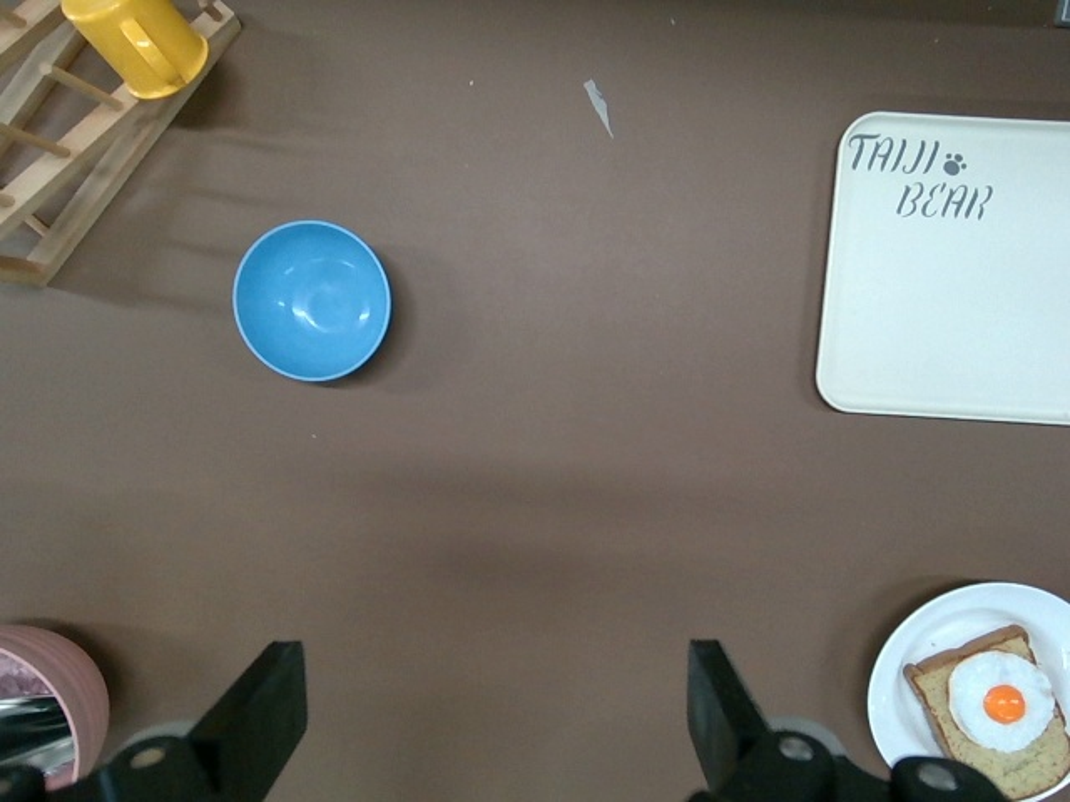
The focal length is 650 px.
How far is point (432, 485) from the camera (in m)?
0.61
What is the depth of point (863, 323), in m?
0.59
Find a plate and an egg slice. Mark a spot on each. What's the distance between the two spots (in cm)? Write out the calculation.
Plate: at (945, 321), depth: about 58.4 cm
Egg slice: at (1000, 700), depth: about 58.1 cm
Difference across the image: about 34.7 cm
Depth difference = 58.4 - 58.1 = 0.3 cm
Distance = sqrt(difference across the image^2 + depth difference^2) = sqrt(34.7^2 + 0.3^2) = 34.7 cm
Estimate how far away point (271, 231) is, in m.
0.54
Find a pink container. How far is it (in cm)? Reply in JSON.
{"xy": [61, 664], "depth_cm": 58.0}
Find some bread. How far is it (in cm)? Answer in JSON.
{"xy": [1024, 772], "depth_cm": 59.4}
